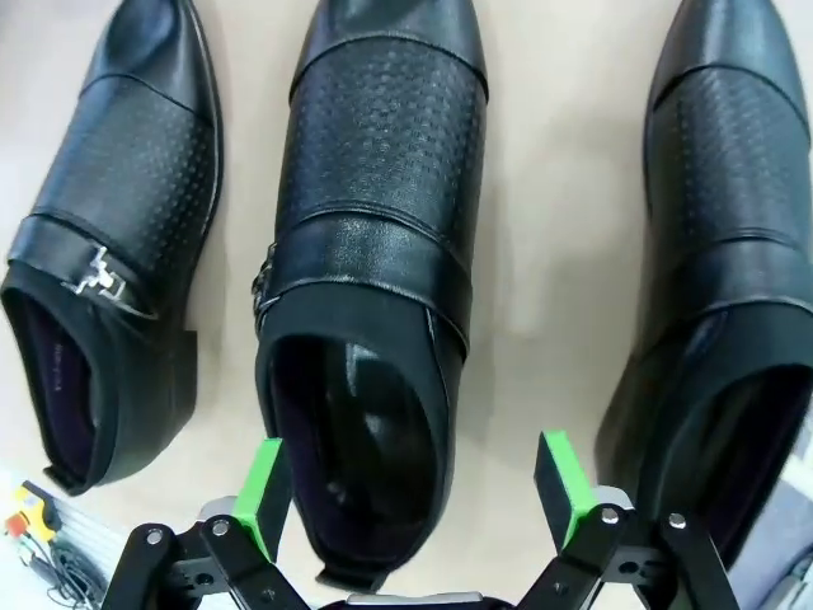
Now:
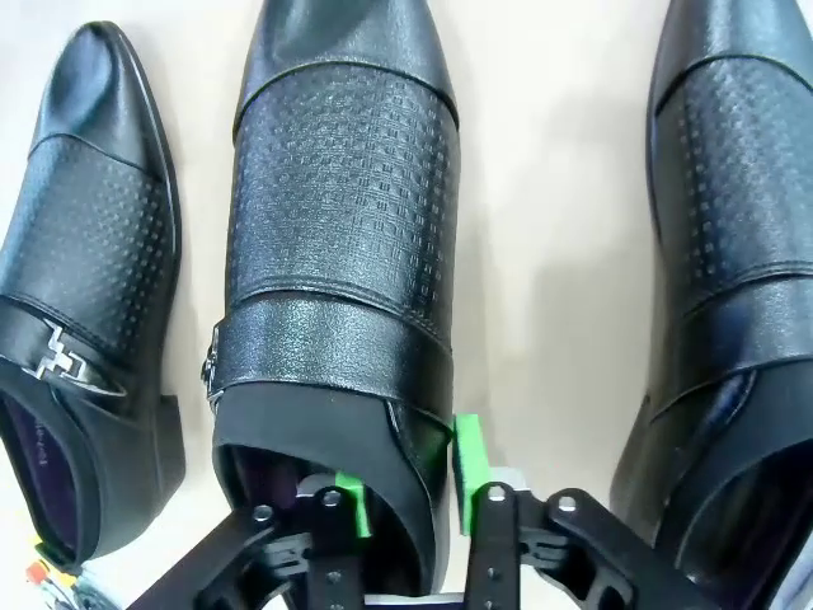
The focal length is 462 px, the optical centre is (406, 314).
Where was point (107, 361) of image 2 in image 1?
[143, 284]
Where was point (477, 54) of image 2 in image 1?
[507, 44]
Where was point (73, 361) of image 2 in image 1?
[113, 280]
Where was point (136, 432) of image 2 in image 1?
[160, 358]
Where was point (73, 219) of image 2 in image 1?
[125, 150]
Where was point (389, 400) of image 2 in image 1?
[427, 308]
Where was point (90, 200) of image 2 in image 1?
[143, 135]
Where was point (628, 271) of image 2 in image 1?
[621, 240]
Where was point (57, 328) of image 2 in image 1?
[102, 248]
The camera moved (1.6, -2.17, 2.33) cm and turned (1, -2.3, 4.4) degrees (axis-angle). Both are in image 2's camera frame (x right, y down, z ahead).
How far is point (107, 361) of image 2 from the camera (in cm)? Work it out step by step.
Match in image 1: (143, 284)
Lens distortion: too large to triangulate
Depth by eye ≈ 17.0 cm
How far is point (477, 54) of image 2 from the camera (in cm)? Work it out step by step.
Match in image 1: (507, 44)
Lens distortion: too large to triangulate
Depth by eye ≈ 15.6 cm
